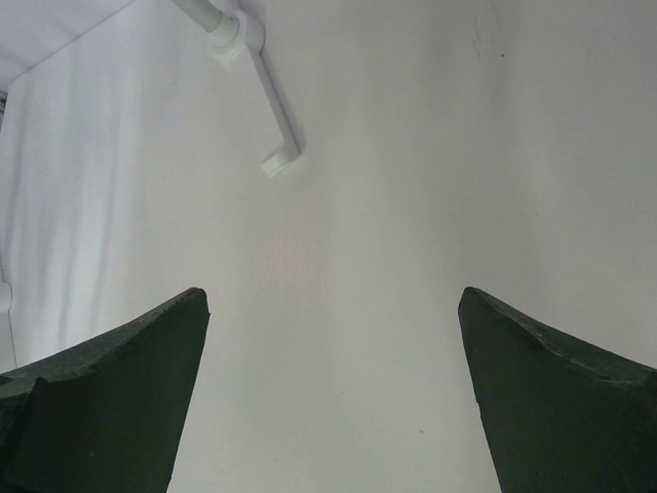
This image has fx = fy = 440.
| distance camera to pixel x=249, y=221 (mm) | 421 |
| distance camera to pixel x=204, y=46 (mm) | 525 |
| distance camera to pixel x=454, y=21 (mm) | 355 |
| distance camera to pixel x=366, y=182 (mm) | 364 |
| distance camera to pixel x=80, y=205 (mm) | 588 |
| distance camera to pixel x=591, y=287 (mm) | 264 |
